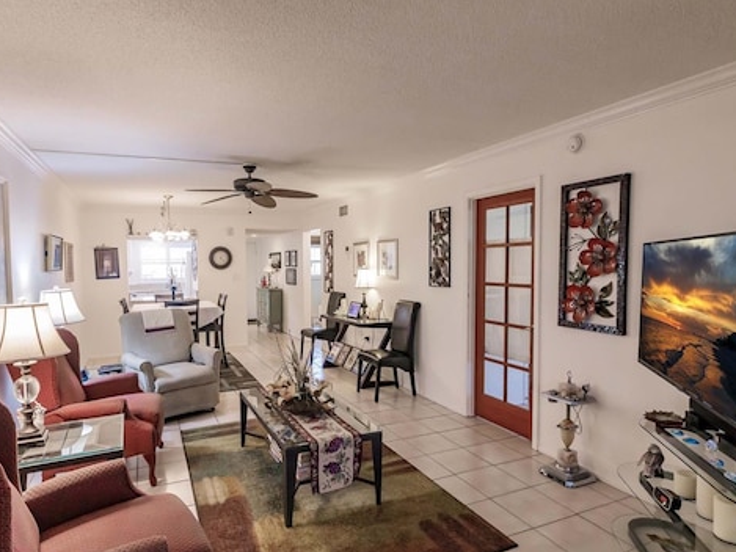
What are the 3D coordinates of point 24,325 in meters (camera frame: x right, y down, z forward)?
(-1.65, 0.24, 2.07)

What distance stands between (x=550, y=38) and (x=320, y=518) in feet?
8.60

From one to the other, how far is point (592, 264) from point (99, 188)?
5238mm

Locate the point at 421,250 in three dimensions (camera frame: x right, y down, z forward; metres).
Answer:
(0.54, -0.27, 4.86)

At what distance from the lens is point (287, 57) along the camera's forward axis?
2043 mm

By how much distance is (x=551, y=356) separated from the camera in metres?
3.42

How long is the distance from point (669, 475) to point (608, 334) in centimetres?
97

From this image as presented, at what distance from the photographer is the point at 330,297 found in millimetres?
6760

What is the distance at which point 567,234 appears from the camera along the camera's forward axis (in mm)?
3251

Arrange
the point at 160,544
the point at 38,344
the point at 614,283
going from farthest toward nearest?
the point at 614,283, the point at 38,344, the point at 160,544

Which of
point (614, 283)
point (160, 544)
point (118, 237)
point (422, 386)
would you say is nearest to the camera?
point (160, 544)

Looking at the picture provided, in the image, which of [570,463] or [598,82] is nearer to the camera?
[598,82]

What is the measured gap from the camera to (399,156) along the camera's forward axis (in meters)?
4.04

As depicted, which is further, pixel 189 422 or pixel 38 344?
pixel 189 422

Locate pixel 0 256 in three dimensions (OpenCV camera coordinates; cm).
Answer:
(-226, -12, 265)

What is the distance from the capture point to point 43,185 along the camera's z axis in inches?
160

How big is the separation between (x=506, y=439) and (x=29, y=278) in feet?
13.2

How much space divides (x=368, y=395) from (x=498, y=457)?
181cm

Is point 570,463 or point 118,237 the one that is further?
point 118,237

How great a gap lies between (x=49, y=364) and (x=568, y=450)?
3.42 metres

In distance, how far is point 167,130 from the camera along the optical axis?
3.04m

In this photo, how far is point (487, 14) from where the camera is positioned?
5.79 ft

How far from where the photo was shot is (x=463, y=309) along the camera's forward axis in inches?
168
